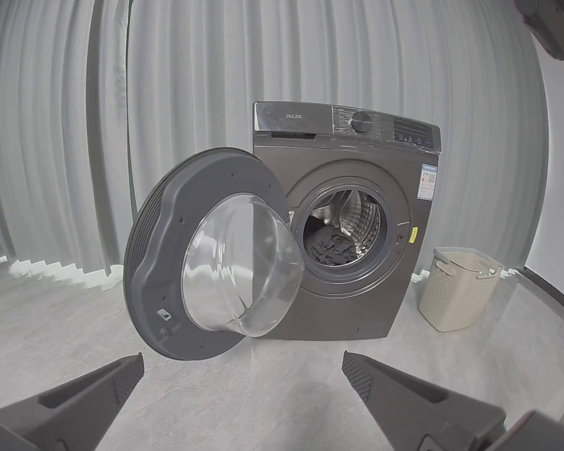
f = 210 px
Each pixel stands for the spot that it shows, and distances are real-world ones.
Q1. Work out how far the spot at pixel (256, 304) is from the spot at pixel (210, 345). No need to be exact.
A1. I'd say 15 centimetres.

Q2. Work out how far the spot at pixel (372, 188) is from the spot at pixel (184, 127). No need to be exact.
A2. I'd say 97 centimetres.

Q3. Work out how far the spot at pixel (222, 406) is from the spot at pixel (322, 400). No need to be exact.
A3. I'd say 32 centimetres.

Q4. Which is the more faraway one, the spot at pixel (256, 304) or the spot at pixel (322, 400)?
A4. The spot at pixel (322, 400) is farther.

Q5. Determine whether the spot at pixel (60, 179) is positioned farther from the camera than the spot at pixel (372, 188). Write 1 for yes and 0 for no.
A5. 1

